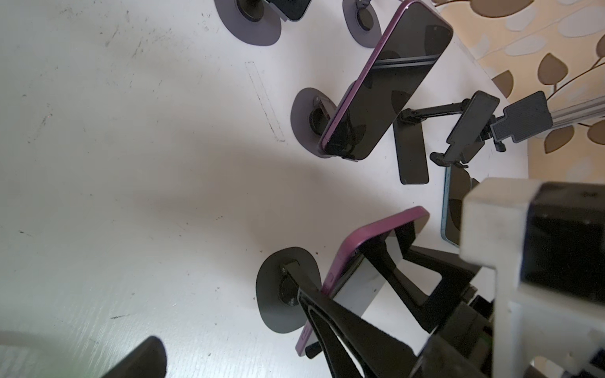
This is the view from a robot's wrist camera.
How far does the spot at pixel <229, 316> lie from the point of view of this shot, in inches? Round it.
Somewhere near 10 inches.

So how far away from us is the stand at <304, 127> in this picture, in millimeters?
Approximately 331 millimeters.

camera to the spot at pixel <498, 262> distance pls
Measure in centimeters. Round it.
Estimated at 10 centimeters.

